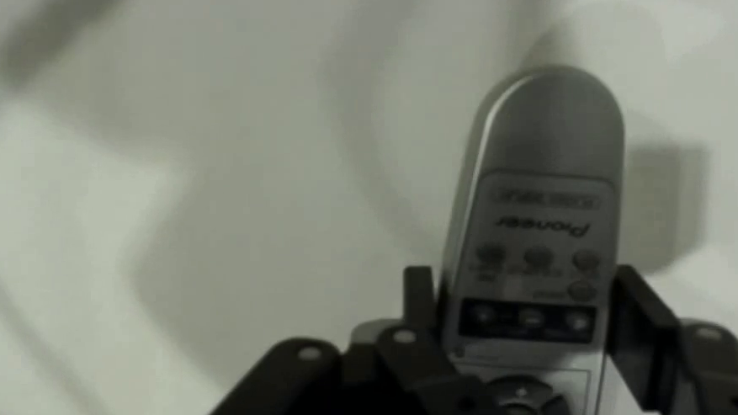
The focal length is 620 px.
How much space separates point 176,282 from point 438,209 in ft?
0.268

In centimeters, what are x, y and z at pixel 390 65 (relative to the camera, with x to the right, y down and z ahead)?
(0.6, -4.0, 17.8)

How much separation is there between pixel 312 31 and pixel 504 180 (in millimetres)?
73

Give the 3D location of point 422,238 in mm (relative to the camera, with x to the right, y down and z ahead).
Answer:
(16, 9, 184)

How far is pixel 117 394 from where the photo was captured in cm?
19.3

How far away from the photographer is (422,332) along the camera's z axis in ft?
0.414

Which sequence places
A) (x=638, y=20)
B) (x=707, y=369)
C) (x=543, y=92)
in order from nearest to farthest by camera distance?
(x=707, y=369)
(x=543, y=92)
(x=638, y=20)

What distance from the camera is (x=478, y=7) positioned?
0.176m

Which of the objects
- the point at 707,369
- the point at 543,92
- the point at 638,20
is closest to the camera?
the point at 707,369

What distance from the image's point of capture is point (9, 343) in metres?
0.192

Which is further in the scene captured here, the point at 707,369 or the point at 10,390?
the point at 10,390

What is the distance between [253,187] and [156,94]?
3.7cm

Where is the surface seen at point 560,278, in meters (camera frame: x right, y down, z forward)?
(0.045, 0.017, 0.144)

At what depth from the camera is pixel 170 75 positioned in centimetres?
18.1

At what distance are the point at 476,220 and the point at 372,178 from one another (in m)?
0.047

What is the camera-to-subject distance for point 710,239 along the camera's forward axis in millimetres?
181

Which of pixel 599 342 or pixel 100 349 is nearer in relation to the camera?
pixel 599 342

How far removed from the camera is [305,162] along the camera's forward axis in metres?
0.183

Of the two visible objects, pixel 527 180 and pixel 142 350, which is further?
pixel 142 350

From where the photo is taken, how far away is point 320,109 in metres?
0.181

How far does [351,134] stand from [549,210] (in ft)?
0.213

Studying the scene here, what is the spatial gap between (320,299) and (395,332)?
6.6cm

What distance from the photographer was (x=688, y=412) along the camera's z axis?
99 mm
